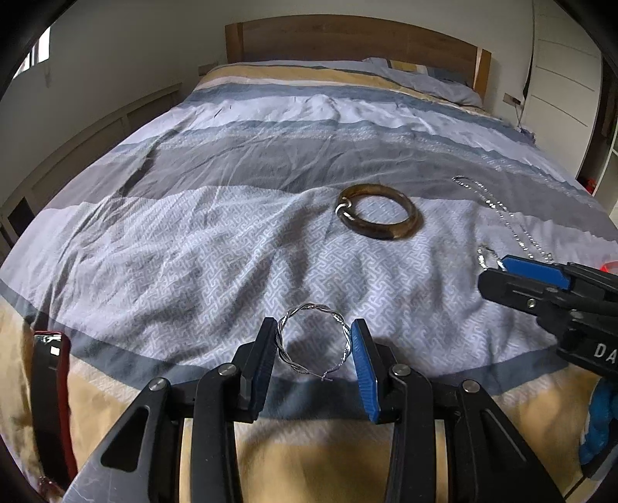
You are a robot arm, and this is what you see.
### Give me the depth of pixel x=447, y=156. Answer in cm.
32.1

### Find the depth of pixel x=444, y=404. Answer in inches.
2.4

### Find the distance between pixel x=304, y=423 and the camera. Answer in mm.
100

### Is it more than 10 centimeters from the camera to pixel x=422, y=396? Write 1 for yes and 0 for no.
0

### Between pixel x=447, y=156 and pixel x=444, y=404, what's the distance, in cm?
38.7

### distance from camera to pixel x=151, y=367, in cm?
11.1

